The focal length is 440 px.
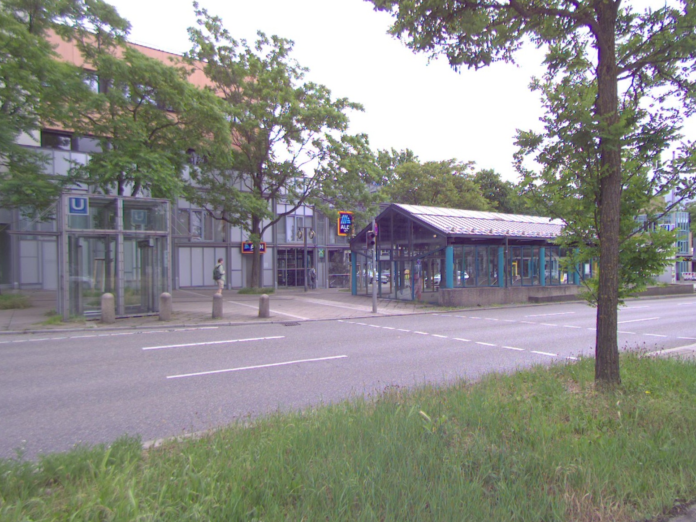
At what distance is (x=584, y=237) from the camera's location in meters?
4.50

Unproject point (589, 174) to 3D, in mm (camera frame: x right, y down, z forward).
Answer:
(2329, -802, 4179)

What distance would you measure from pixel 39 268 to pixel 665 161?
27767 millimetres

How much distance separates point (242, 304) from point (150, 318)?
188 inches

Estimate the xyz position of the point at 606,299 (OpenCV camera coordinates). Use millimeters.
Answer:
(2562, 372, 4282)

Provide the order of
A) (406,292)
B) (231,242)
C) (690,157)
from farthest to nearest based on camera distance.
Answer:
1. (231,242)
2. (406,292)
3. (690,157)

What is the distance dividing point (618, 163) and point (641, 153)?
30 cm

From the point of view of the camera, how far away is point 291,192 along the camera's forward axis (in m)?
27.9

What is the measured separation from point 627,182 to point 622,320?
9208mm

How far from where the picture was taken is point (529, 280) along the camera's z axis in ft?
72.9

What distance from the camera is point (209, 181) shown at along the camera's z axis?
24671mm

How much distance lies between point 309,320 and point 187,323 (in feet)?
11.5

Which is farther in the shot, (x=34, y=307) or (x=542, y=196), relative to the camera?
(x=34, y=307)

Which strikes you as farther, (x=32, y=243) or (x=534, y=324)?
(x=32, y=243)

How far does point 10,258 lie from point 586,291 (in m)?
27.6

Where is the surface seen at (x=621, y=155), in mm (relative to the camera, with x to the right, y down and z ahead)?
(3250, -1206, 5121)

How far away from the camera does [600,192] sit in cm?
419

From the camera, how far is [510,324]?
11.7m

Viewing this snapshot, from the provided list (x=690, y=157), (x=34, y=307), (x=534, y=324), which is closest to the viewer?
(x=690, y=157)

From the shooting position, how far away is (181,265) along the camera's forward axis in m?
28.2

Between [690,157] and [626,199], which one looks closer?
[690,157]

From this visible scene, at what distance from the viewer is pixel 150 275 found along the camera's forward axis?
47.6 ft

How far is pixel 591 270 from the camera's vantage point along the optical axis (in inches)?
180
